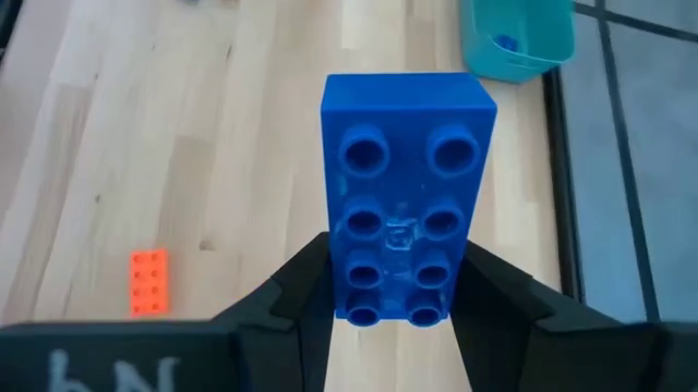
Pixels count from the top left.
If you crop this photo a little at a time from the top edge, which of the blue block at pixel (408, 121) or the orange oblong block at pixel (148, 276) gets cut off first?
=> the blue block
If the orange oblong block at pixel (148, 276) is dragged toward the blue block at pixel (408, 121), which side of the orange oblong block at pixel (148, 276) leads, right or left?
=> right
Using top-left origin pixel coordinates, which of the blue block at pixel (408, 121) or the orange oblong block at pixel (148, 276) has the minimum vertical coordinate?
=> the blue block
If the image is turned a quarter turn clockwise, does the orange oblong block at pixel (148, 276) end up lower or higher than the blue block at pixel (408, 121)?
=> higher
